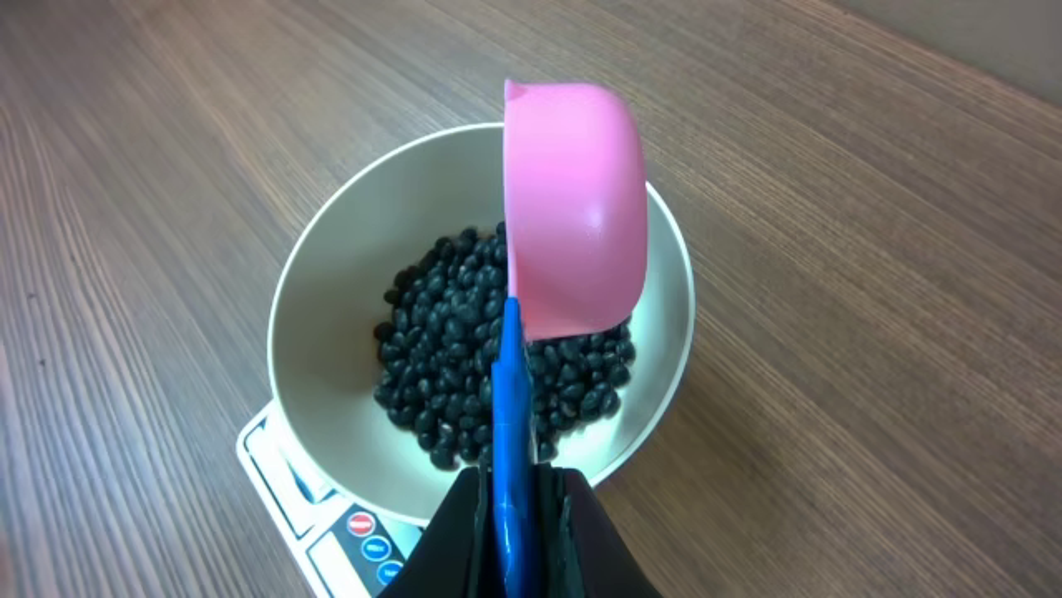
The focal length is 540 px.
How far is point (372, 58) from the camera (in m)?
0.43
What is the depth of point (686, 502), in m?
0.26
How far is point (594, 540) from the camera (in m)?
0.07
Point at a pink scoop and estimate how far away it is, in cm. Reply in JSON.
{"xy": [576, 205], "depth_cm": 12.5}
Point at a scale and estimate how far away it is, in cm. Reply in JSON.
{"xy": [352, 545], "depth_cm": 25.9}
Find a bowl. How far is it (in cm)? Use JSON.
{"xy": [425, 191], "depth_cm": 26.0}
